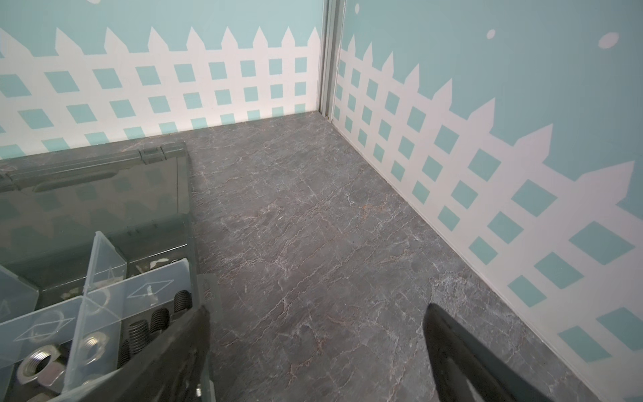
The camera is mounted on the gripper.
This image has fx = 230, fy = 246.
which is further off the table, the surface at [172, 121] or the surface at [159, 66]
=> The surface at [159, 66].
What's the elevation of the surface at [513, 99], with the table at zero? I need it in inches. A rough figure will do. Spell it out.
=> Six inches.
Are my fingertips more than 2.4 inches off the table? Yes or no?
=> Yes.
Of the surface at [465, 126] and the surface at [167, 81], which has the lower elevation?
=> The surface at [167, 81].
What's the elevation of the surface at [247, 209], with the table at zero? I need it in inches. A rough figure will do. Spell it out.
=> Zero inches.
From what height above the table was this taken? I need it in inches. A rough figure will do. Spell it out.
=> Ten inches.
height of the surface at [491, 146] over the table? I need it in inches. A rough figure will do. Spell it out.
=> Four inches.
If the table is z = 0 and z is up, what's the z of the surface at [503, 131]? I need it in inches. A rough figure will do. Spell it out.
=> Five inches.
